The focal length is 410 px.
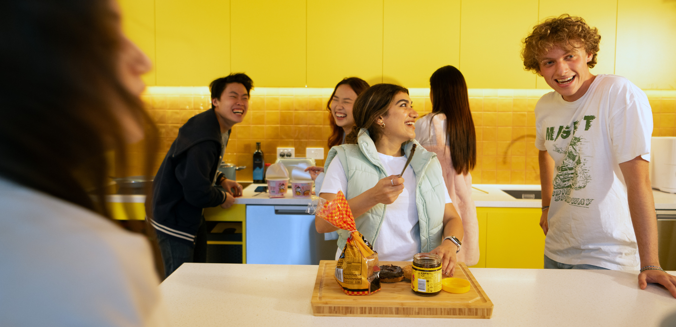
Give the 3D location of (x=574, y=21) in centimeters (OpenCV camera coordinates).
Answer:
(85, -51, 147)

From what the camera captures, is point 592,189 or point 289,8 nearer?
point 592,189

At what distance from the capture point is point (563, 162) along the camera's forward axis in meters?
1.53

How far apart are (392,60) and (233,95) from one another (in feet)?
3.47

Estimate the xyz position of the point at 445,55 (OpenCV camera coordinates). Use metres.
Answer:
(0.70, -0.70, 2.67)

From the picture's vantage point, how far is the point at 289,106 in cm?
308

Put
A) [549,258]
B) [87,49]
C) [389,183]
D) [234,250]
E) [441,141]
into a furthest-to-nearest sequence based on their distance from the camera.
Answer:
[234,250], [441,141], [549,258], [389,183], [87,49]

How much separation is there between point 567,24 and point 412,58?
1.27m

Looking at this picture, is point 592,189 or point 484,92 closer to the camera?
point 592,189

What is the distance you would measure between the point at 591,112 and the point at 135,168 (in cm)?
151

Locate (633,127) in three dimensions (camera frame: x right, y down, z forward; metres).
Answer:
(0.94, -0.11, 1.30)

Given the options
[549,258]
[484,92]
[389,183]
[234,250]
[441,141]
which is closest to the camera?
[389,183]

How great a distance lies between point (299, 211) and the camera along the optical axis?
2.41m

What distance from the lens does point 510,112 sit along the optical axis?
119 inches

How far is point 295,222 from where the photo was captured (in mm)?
2414

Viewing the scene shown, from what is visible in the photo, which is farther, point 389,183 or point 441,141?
point 441,141

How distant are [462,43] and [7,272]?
2.74 m

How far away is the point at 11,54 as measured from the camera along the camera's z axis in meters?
0.26

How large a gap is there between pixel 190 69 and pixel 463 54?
1.79 meters

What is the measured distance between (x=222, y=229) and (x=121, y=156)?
7.26 ft

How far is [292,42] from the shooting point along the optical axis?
2.70 m

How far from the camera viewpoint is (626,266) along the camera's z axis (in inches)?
55.4

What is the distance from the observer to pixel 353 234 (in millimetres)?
1044
